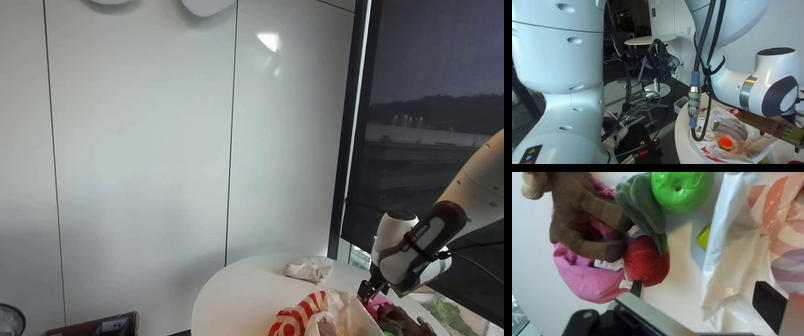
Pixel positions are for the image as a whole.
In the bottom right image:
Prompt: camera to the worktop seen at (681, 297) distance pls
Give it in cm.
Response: 42.0 centimetres.

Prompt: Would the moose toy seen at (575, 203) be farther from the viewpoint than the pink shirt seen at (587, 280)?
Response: No.

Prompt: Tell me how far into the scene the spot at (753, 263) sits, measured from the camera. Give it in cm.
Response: 30.0 centimetres.

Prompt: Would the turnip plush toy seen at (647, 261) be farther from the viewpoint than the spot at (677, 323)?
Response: Yes.

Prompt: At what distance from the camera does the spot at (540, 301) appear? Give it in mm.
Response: 520 millimetres.

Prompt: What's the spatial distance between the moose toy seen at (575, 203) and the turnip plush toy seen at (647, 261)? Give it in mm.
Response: 129 millimetres.

